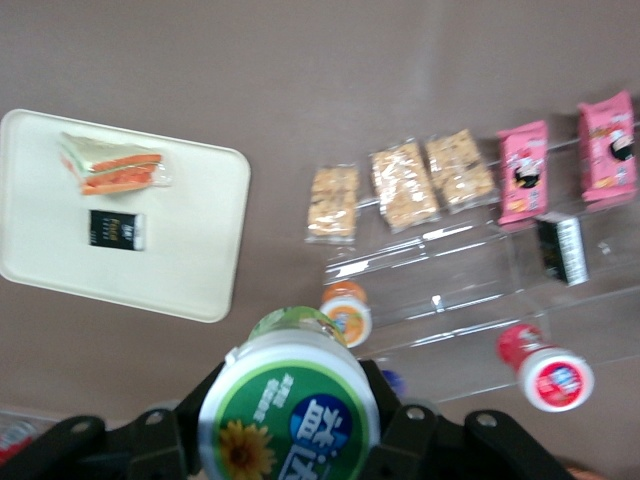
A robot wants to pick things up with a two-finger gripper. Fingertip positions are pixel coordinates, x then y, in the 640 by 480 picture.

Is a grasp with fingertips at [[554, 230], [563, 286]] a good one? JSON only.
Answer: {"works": false, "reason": "finger_hits_object"}

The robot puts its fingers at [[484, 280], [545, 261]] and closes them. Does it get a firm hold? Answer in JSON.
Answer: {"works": false, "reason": "finger_hits_object"}

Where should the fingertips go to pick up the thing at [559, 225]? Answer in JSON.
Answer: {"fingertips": [[527, 230], [587, 255]]}

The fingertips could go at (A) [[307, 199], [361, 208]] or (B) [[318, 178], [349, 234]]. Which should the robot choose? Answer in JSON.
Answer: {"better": "A", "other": "finger_hits_object"}

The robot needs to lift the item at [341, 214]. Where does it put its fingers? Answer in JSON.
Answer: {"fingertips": [[304, 200], [364, 205]]}

